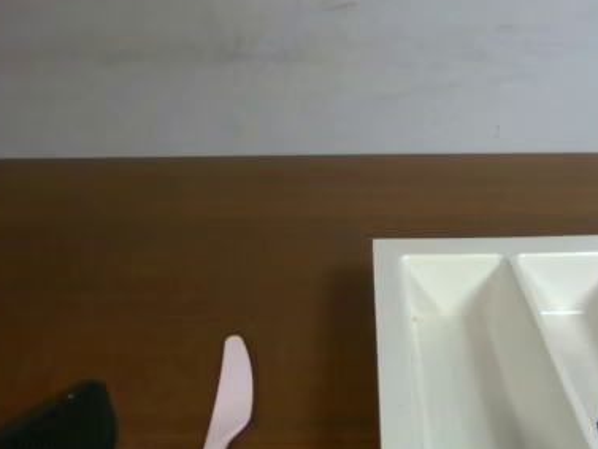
[request] Check whether point 295,18 lies at a greater depth than point 230,238. True or false?
[reply] True
[request] Report the depth value at point 170,92. Give it in millimetres. Digits only.
[reply] 604
[request] From the camera, how far is point 219,226 (millimetres)? Digits only.
[reply] 491
[request] From where this photo was taken, how far away is point 83,432 (millimetres)? Digits only.
[reply] 90
[request] Figure out whether point 424,115 or point 311,324 is nearer the camera.
[reply] point 311,324
